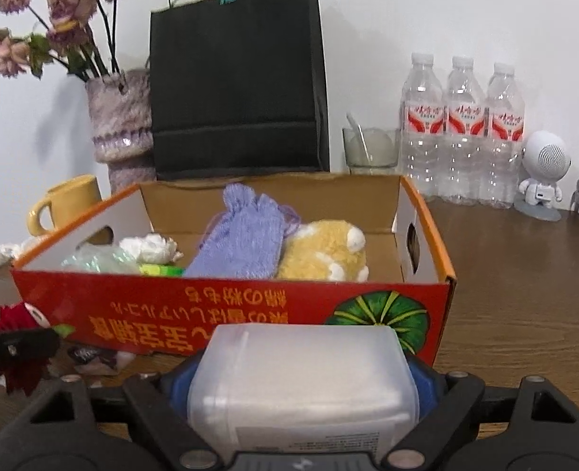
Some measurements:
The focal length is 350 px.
If I'm looking through this camera, how far away is the spot at (199, 295)? Roughly is fine.
Answer:
Approximately 8 inches.
If I'm looking through this camera, how far away is the spot at (205, 46)? Roughly is fine.
Answer:
Approximately 17 inches.
If I'm looking through this camera, how far away is the spot at (443, 341)? Roughly is fine.
Answer:
Approximately 9 inches.
If I'm looking through this camera, how far away is the spot at (508, 400)? Roughly is fine.
Answer:
Approximately 3 inches.
If I'm looking through this camera, how far away is the spot at (42, 236)? Roughly is fine.
Answer:
Approximately 18 inches.
If I'm looking through this camera, how far away is the spot at (478, 116)? Roughly is fine.
Answer:
Approximately 17 inches.
Is distance camera to the spot at (111, 262) smaller than 19 inches?
Answer:
yep
